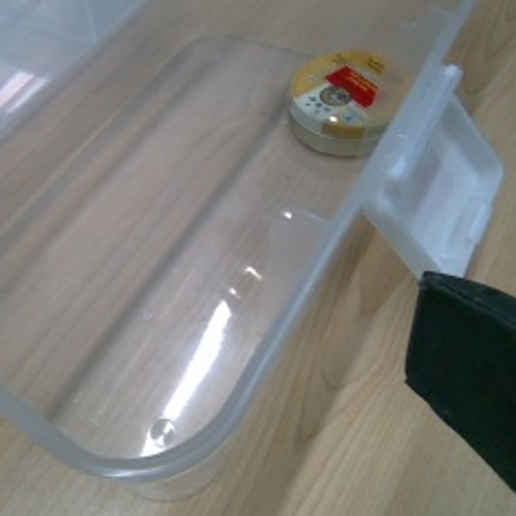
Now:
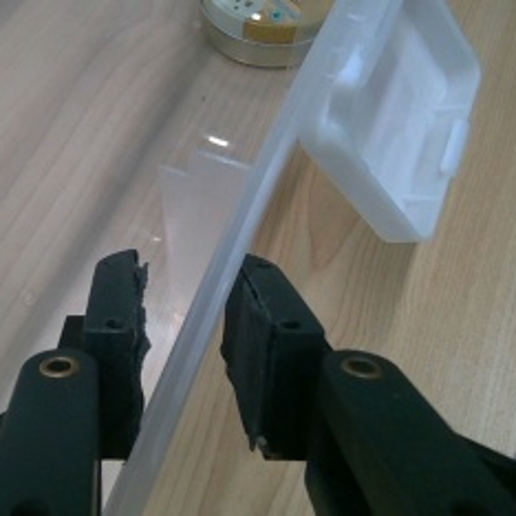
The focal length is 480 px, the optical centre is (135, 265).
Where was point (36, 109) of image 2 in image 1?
[154, 177]
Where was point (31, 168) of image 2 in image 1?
[147, 219]
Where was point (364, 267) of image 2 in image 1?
[405, 317]
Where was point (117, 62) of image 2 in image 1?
[218, 147]
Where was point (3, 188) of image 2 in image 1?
[125, 232]
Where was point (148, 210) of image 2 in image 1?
[234, 258]
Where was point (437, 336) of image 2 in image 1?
hidden
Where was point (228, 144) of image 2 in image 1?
[300, 213]
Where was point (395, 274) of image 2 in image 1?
hidden
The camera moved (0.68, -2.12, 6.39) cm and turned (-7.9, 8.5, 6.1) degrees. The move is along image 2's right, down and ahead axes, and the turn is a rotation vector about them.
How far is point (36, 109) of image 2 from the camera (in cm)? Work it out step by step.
In image 1: (154, 177)
Lens distortion: small
Without the rotation = (154, 177) rotated by (7.9, -8.5, -6.1) degrees = (68, 108)
Disparity in x = 68 - 36 = 32 px
Pixels from centre = 68 - 135 = -67 px
Depth = (focal length × move right - pixels from centre × move ahead) / disparity = (480 × 0.68 - (-67) × 6.39) / 32 = (326.4 - (-428.13)) / 32 = 754.53 / 32 = 23.6 cm
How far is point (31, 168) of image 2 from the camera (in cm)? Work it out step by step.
In image 1: (147, 219)
Lens distortion: small
Without the rotation = (147, 219) rotated by (7.9, -8.5, -6.1) degrees = (66, 153)
Disparity in x = 66 - 31 = 35 px
Pixels from centre = 66 - 135 = -69 px
Depth = (focal length × move right - pixels from centre × move ahead) / disparity = (480 × 0.68 - (-69) × 6.39) / 35 = (326.4 - (-440.91)) / 35 = 767.31 / 35 = 21.9 cm
